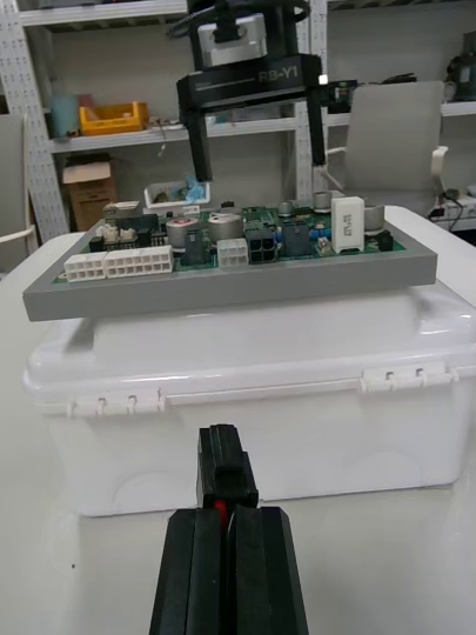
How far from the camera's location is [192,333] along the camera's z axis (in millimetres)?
226

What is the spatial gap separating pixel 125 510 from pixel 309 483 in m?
0.110

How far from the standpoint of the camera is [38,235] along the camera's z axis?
2.655 m

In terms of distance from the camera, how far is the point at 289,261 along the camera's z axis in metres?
0.215

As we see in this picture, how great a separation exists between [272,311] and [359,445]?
0.315 ft

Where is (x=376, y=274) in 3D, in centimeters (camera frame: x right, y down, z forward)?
(6.3, -2.0, 21.0)

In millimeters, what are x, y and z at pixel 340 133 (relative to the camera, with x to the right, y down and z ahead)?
(609, -1097, 2722)

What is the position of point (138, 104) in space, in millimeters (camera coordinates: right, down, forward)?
(-563, -1207, 2584)

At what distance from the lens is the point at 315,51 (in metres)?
2.410

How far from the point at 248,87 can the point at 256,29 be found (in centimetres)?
6.8

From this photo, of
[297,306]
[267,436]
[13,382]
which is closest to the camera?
[297,306]

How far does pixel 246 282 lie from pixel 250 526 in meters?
0.129

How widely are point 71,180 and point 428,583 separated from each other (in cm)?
268.7

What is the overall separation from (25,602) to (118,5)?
2666mm

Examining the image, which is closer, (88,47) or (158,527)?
(158,527)

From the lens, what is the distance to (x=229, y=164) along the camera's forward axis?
9.347 feet

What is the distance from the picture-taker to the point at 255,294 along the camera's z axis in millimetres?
213

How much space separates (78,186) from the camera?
2.587m

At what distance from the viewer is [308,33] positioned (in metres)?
2.370

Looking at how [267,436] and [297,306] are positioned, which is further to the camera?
[267,436]

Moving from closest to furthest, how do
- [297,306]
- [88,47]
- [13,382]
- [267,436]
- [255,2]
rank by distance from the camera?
[297,306]
[267,436]
[255,2]
[13,382]
[88,47]

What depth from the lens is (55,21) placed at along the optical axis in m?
2.243

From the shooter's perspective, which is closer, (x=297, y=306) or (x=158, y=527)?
(x=297, y=306)
